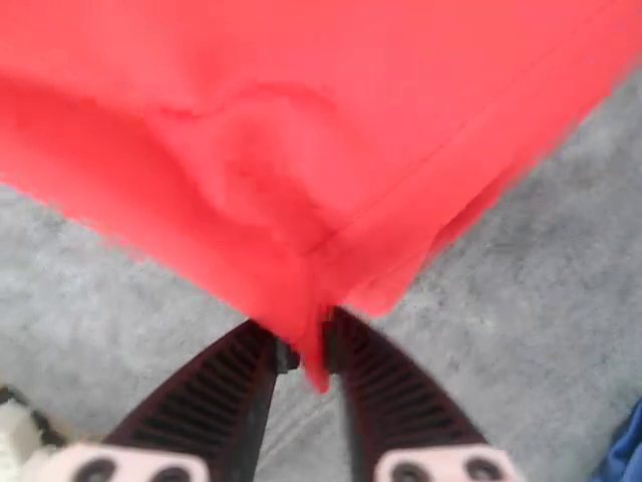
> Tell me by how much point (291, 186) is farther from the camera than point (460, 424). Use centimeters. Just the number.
4.9
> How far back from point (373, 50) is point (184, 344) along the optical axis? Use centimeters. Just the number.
5.2
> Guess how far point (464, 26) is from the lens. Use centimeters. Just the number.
11.3
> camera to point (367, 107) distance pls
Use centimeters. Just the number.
12.4
